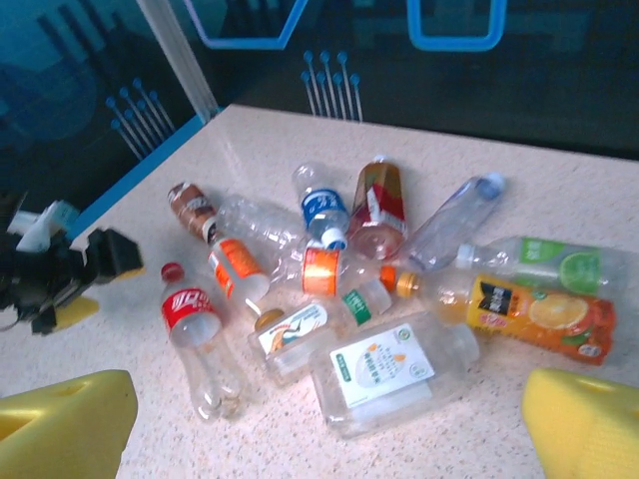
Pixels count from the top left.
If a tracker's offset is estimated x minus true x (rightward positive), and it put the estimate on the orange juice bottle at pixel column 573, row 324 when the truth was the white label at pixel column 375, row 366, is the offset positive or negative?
positive

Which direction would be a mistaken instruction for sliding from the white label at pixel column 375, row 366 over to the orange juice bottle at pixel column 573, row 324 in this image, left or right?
left

